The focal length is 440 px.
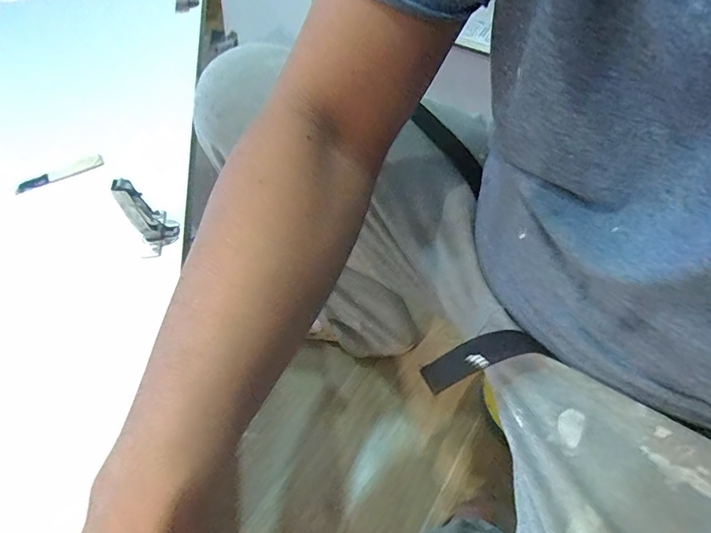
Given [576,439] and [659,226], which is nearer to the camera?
[659,226]

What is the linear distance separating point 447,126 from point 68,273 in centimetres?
60.6

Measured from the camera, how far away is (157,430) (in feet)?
0.608

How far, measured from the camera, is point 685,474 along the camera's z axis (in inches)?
9.89

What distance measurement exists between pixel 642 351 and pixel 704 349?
3.9 cm

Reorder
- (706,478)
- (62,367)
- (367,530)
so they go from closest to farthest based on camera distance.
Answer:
(706,478), (367,530), (62,367)

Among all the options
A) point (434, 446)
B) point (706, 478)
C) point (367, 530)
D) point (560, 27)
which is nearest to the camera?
point (560, 27)

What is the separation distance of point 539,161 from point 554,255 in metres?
0.059

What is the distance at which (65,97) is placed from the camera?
58.2 centimetres

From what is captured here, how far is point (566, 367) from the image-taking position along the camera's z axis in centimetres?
31.1

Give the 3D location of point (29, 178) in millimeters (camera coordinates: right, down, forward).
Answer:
(-376, -101, 513)

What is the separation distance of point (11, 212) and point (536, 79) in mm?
629

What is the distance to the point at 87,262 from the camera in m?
0.691

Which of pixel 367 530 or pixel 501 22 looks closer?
pixel 501 22

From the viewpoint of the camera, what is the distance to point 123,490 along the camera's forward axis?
0.178m

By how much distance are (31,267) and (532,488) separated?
697 millimetres

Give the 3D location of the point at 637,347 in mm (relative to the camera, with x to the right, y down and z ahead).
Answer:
(164, 47, 259)

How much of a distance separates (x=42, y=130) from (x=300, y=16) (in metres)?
1.106

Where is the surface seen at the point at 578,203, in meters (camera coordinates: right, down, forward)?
(0.132, -0.037, 0.263)

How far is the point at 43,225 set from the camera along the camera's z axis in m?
0.585

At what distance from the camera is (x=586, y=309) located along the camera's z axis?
0.895 feet

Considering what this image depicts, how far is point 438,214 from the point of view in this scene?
1.289 feet

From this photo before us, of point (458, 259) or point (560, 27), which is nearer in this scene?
point (560, 27)
